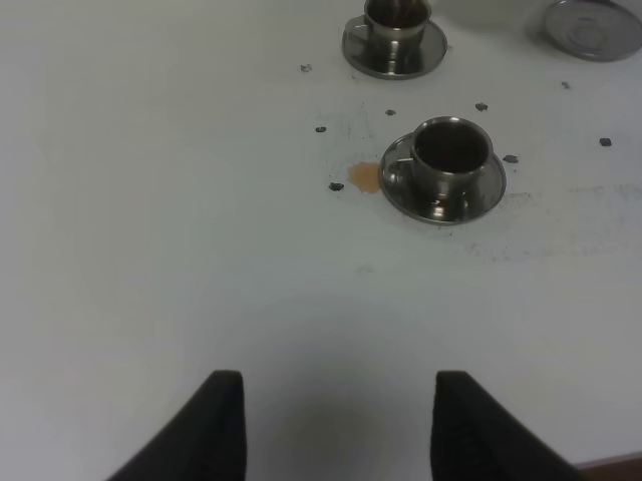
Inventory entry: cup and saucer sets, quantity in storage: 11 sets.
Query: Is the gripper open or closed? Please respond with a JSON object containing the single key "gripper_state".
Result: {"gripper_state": "open"}
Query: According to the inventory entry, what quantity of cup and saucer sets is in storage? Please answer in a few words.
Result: 11 sets
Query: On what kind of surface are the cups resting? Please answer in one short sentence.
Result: The cups are resting on a smooth, whitish tabletop.
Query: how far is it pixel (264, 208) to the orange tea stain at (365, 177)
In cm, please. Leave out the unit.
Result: 8.1
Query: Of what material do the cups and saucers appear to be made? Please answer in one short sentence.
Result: The cups and saucers appear to be made of shiny metal, possibly stainless steel.
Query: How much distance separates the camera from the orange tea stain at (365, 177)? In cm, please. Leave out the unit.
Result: 46.1
